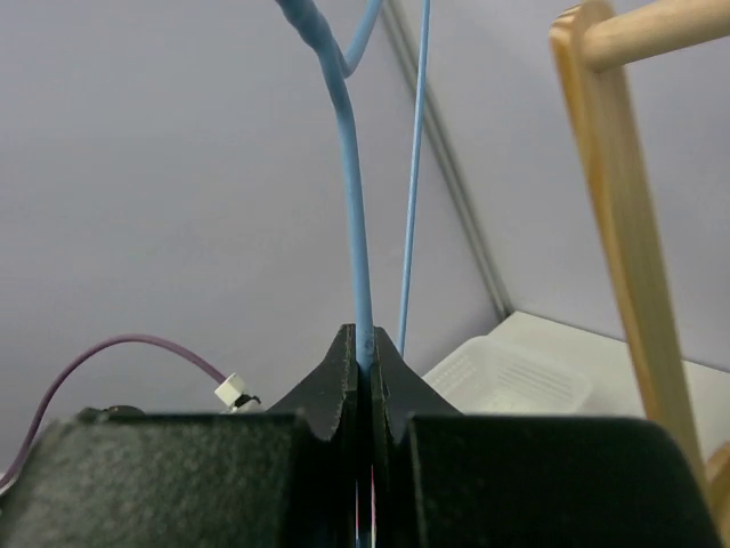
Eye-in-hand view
Give the depth of the surface at (x=686, y=249) relative to the camera. No need to be exact.
=> Roughly 62 cm from the viewpoint.
Estimate the camera's range to the surface at (x=667, y=297). No need to be exact.
=> Somewhere near 37 cm.
Does the gap between the lens and the surface at (x=660, y=48) exceed 60 cm?
=> Nope.
